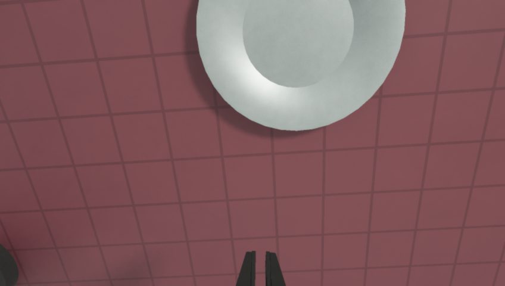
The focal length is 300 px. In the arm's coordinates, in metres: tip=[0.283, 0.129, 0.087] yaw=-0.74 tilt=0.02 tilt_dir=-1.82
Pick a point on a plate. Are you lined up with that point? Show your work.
Plate: pixel (298, 56)
Where the gripper would land: (258, 165)
Error right in the picture ≈ 0.027 m
Error up in the picture ≈ 0.095 m
Picture right, in the arm's axes = (cos(yaw), sin(yaw)) = (cos(-0.74), sin(-0.74)) = (0.738, -0.674)
Picture up, in the arm's axes = (-sin(yaw), cos(yaw)) = (0.674, 0.738)
Move = error right × picture right + error up × picture up = 0.027 × (0.738, -0.674) + 0.095 × (0.674, 0.738) = (0.084, 0.052) m
New position = tip + move = (0.283, 0.129) + (0.084, 0.052) = (0.367, 0.181) m
Distance to move = √(0.084² + 0.052²) = 0.099 m
Lined up (within 0.02 m)? 0.099 ≥ 0.02, so no
